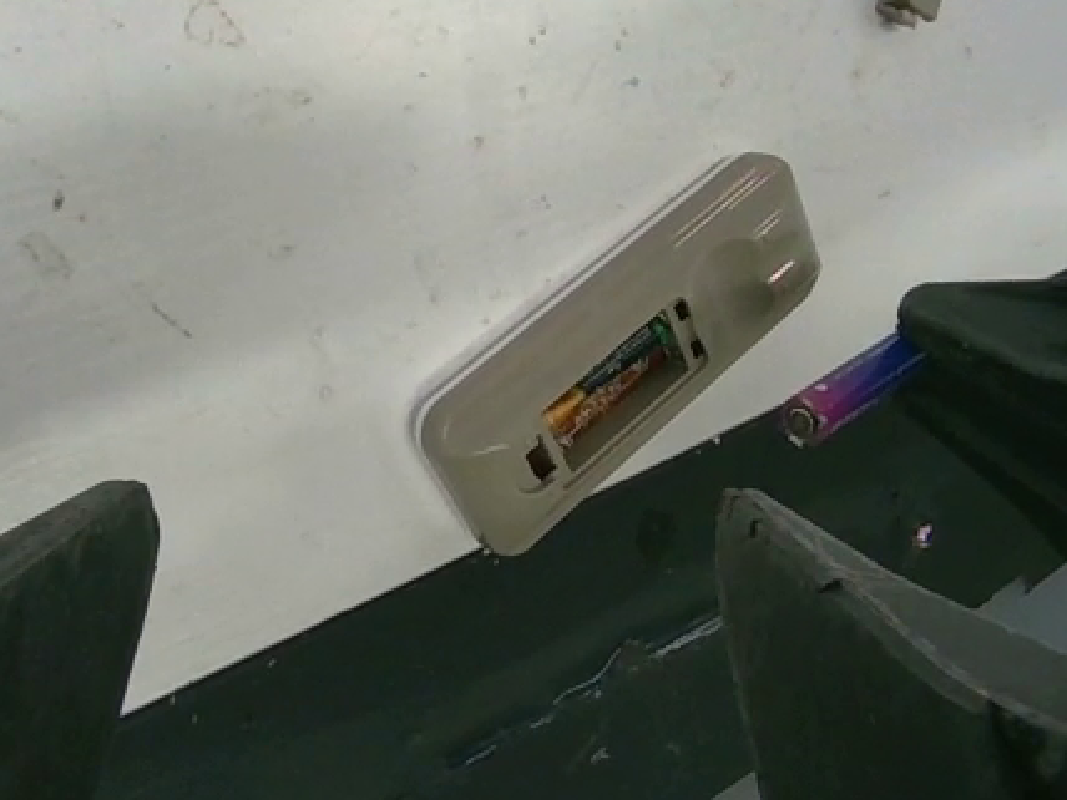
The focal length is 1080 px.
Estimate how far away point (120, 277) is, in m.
0.229
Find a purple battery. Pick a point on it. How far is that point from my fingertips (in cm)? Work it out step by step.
Where the fingertips would meet: at (430, 502), depth ≈ 14.9 cm
Purple battery: at (866, 377), depth ≈ 22.0 cm
Ahead = object depth − fingertip depth = 22.0 − 14.9 = 7.1 cm
Right of the fingertips ≈ 8.7 cm
Down from the fingertips ≈ -1.7 cm
Straight-line distance = √(ahead² + right² + down²) = √(7.1² + 8.7² + (-1.7)²) = 11.4 cm
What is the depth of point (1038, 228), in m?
0.403
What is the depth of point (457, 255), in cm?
27.1
